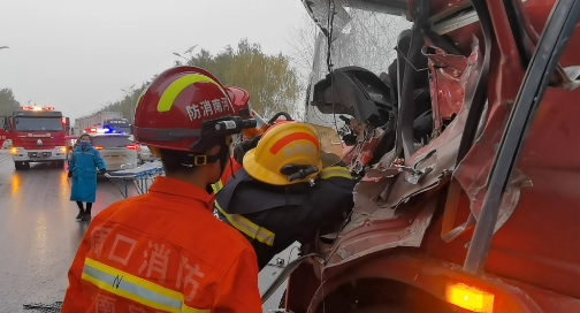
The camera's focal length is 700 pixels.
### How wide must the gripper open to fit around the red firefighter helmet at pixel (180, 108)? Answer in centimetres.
22.5 centimetres.

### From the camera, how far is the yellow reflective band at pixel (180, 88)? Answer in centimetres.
184.5 centimetres.

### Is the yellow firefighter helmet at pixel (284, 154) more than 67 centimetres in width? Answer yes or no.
No.

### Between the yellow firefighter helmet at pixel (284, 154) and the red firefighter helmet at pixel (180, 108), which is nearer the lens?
The red firefighter helmet.

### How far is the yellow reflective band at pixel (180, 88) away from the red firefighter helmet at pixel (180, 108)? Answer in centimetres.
5.7 centimetres.

